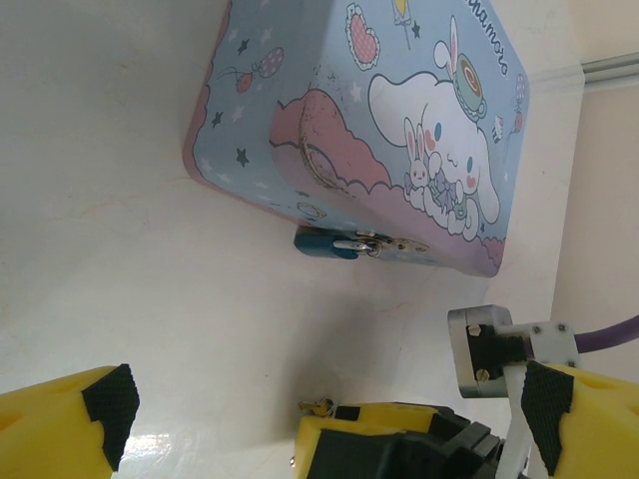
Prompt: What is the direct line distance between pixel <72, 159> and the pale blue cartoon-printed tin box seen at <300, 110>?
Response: roughly 8.3 cm

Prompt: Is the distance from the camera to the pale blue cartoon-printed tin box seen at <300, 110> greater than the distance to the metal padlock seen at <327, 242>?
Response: no

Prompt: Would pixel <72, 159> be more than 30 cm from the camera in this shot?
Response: no

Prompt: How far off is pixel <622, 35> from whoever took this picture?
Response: The depth is 63.5 cm.

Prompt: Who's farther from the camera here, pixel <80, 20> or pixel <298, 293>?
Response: It's pixel <298, 293>.

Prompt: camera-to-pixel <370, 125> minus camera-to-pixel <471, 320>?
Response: -4.5 cm, approximately.

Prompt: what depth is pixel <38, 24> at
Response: Depth: 12.4 cm.

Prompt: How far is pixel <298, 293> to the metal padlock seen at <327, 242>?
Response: I'd say 3.8 cm.

